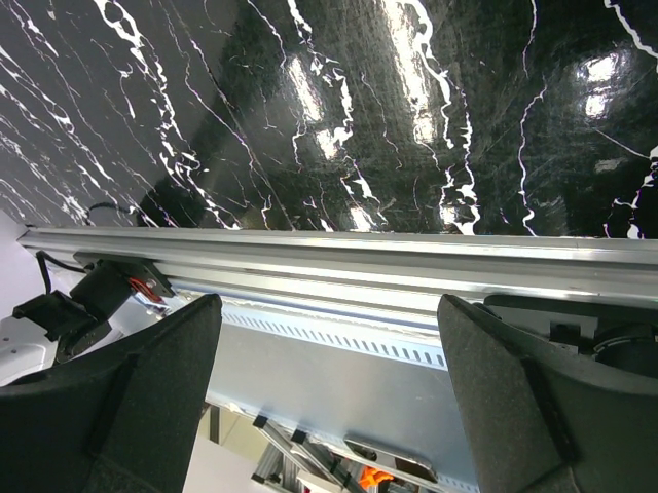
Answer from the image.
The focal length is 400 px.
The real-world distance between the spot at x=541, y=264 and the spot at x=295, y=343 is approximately 320 millimetres.
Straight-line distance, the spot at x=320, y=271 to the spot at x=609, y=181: 224 millimetres.
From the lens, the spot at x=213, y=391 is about 913 millimetres away.
